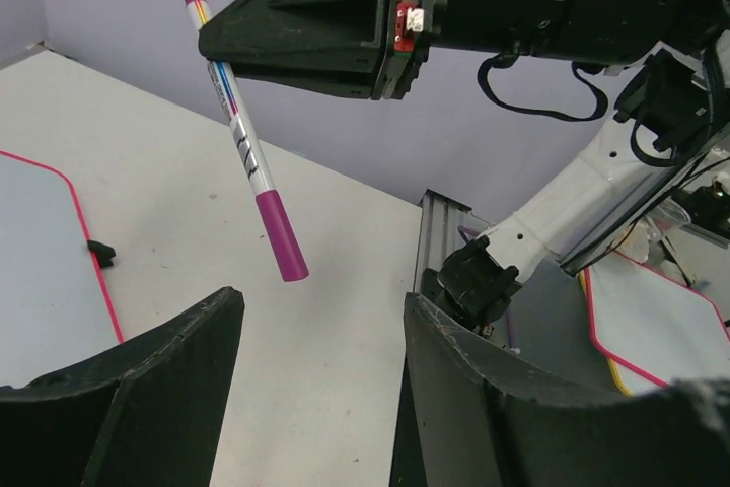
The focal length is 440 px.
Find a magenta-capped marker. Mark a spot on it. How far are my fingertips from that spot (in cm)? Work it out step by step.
Where the fingertips would meet: at (320, 299), depth: about 14.9 cm
Magenta-capped marker: at (279, 230), depth: about 19.6 cm
Forward = object depth - fingertip depth = 19.6 - 14.9 = 4.7 cm
Right of the fingertips: about -2.0 cm
Down from the fingertips: about -2.5 cm
Distance = sqrt(forward^2 + right^2 + down^2) = sqrt(4.7^2 + (-2.0)^2 + (-2.5)^2) = 5.7 cm
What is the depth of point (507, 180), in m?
0.77
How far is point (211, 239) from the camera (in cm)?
57.6
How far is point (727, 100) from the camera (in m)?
0.38
